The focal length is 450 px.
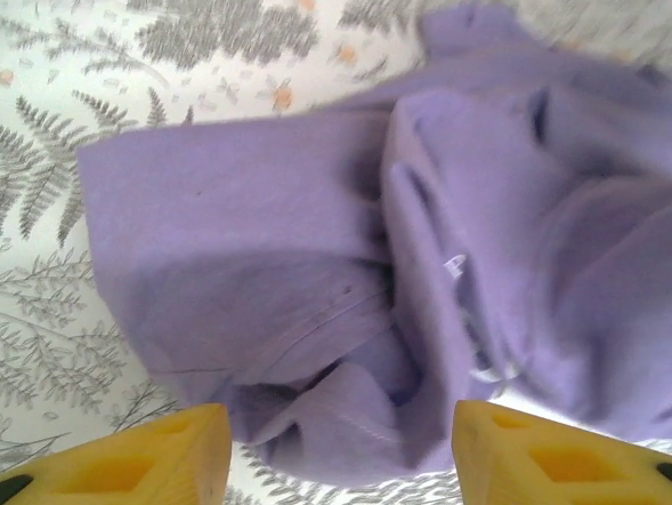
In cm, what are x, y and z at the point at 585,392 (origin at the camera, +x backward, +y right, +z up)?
(-18.8, 10.7, -6.0)

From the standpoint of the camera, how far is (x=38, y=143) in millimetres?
246

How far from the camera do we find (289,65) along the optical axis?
299mm

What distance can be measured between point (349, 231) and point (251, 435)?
9.5 centimetres

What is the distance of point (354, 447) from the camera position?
0.533ft

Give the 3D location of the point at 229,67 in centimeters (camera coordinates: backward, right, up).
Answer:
(-29.1, -6.9, 12.0)

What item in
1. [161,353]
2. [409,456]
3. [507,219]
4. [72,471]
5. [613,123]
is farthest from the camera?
[613,123]

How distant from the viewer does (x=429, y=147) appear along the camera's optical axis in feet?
0.624

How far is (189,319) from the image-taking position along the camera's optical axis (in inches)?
7.45

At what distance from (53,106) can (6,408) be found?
0.168 m

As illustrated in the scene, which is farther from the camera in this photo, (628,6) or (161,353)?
(628,6)

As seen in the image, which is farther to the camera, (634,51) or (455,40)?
(634,51)

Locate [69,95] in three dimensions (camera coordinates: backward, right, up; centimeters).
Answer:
(-26.3, -15.9, 9.3)

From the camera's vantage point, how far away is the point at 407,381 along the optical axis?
0.625ft

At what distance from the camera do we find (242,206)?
0.188 meters

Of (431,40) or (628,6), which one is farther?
(628,6)

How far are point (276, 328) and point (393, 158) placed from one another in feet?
0.278

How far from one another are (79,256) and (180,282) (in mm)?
74

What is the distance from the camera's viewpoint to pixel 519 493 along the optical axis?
62 millimetres

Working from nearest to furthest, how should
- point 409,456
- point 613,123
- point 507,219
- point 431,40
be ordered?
1. point 409,456
2. point 507,219
3. point 613,123
4. point 431,40

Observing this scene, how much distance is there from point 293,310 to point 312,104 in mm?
154

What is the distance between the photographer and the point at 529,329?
19.8cm

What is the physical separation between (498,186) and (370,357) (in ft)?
0.324
